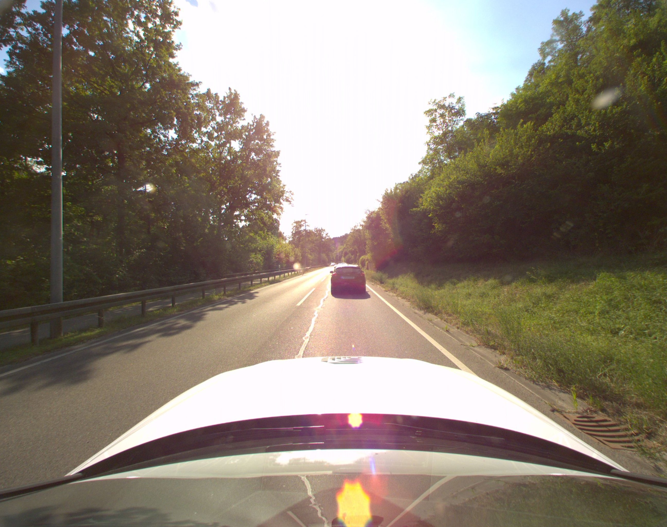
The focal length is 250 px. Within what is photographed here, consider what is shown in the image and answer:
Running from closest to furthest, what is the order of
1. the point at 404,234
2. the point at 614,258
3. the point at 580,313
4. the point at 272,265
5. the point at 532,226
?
the point at 580,313
the point at 614,258
the point at 532,226
the point at 404,234
the point at 272,265

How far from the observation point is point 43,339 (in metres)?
5.25

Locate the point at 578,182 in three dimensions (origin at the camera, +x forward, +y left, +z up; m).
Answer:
(9.02, -8.67, 2.83)

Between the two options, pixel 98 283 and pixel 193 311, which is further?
pixel 98 283

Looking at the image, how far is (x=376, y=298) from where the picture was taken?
1054 centimetres

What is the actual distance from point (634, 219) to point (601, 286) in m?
5.94

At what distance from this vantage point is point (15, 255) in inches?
298

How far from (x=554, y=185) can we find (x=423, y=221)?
717cm

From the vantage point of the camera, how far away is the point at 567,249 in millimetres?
8438

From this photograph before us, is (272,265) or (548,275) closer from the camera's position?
(548,275)

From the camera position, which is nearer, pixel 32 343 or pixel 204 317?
pixel 32 343

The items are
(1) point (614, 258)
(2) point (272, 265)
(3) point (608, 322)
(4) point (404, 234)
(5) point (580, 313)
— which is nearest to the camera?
(3) point (608, 322)

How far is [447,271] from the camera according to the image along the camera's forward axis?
43.2 ft

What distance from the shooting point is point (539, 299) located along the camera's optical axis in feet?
20.4

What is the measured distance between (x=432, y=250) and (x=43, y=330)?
17663mm

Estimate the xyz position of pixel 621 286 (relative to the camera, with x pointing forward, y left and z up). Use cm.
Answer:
(502, -569, -49)

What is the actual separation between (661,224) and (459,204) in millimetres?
6535

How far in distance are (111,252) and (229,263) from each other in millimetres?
11778

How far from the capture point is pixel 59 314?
5183mm

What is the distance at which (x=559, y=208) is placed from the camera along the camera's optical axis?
9040 mm

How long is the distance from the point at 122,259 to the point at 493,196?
15.7 metres

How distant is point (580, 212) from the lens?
7909 millimetres

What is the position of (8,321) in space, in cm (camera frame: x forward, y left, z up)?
(438, 579, -103)
